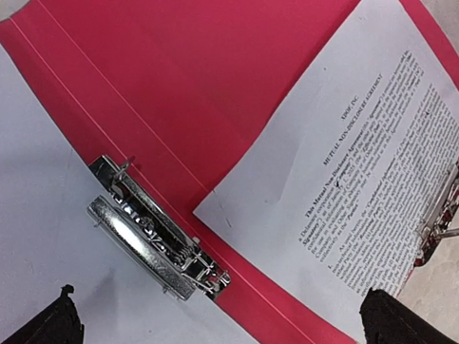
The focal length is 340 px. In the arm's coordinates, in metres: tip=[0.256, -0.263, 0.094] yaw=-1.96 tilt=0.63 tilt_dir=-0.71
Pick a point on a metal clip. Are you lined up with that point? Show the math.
Metal clip: pixel (172, 256)
Where the gripper would land, going straight down: (189, 268)
Gap right in the picture ≈ -0.007 m
Gap up in the picture ≈ 0.008 m
Picture right, in the arm's axes = (cos(yaw), sin(yaw)) = (cos(-1.96), sin(-1.96)) = (-0.379, -0.925)
Picture up, in the arm's axes = (-sin(yaw), cos(yaw)) = (0.925, -0.379)
Move = gap right × picture right + gap up × picture up = -0.007 × (-0.379, -0.925) + 0.008 × (0.925, -0.379) = (0.010, 0.003) m
New position = tip + move = (0.256, -0.263) + (0.010, 0.003) = (0.266, -0.260) m
Distance to move = √(0.010² + 0.003²) = 0.010 m
Lined up (within 0.02 m)? 0.010 < 0.02, so yes
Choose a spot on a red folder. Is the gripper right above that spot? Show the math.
Red folder: pixel (163, 45)
Where the gripper would land, going straight down: (189, 268)
Gap right in the picture ≈ -0.012 m
Gap up in the picture ≈ 0.122 m
Picture right, in the arm's axes = (cos(yaw), sin(yaw)) = (cos(-1.96), sin(-1.96)) = (-0.379, -0.925)
Picture up, in the arm's axes = (-sin(yaw), cos(yaw)) = (0.925, -0.379)
Move = gap right × picture right + gap up × picture up = -0.012 × (-0.379, -0.925) + 0.122 × (0.925, -0.379) = (0.117, -0.035) m
New position = tip + move = (0.256, -0.263) + (0.117, -0.035) = (0.373, -0.298) m
Distance to move = √(0.117² + (-0.035)²) = 0.122 m
Lined up (within 0.02 m)? 0.122 ≥ 0.02, so no
